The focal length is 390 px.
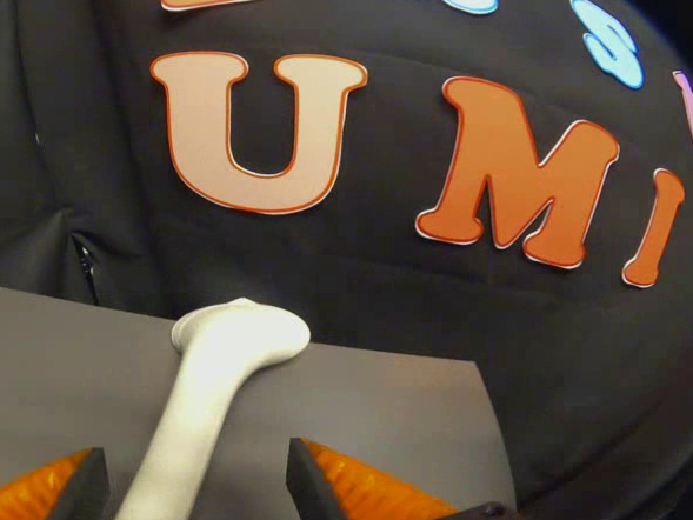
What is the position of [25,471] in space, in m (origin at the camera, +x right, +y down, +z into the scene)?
(-0.186, 0.154, 0.141)

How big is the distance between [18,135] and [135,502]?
0.764 metres

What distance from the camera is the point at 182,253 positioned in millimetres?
759

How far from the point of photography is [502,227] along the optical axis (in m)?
0.629

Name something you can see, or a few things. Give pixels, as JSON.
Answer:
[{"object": "white plastic garment steamer", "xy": [205, 413]}]

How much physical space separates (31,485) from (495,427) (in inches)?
12.50

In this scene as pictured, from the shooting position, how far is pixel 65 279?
2.318 ft

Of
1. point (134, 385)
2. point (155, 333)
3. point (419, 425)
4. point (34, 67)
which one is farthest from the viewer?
point (34, 67)

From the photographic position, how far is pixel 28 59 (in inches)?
18.52

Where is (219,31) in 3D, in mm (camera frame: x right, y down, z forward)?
(-162, -452, 525)

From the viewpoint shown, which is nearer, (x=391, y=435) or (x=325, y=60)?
(x=391, y=435)

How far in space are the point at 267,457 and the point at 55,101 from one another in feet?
2.598

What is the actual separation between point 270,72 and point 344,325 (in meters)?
0.555

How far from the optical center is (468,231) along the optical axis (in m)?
0.642

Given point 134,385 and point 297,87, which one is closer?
point 134,385

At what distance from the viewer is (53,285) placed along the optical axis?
2.183ft

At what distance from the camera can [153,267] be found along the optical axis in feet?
2.604

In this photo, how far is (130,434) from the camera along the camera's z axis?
19.9cm
